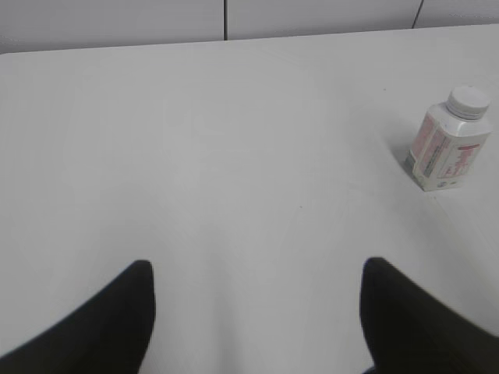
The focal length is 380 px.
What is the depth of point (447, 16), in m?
0.676
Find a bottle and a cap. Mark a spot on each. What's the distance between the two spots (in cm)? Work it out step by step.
Bottle: at (447, 148), depth ≈ 36.0 cm
Cap: at (468, 100), depth ≈ 34.9 cm
Gap across the image ≈ 4.5 cm
Depth gap = 36.0 - 34.9 = 1.1 cm
Total distance = √(gap across the image² + depth gap²) = √(4.5² + 1.1²) = 4.6 cm
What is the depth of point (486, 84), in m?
0.545
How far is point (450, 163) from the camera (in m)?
0.375
